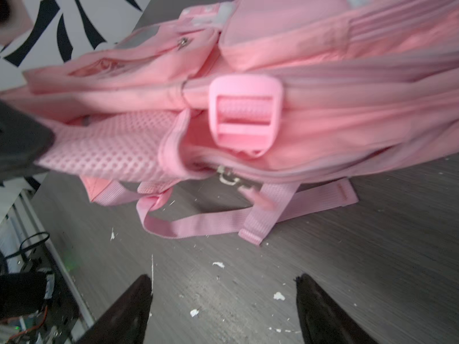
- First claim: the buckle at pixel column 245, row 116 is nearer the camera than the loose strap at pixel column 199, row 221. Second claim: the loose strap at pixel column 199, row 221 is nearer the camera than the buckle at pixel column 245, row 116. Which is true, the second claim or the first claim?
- The first claim
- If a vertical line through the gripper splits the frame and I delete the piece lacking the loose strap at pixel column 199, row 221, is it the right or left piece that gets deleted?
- Right
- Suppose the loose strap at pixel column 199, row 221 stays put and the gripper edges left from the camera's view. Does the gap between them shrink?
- Yes
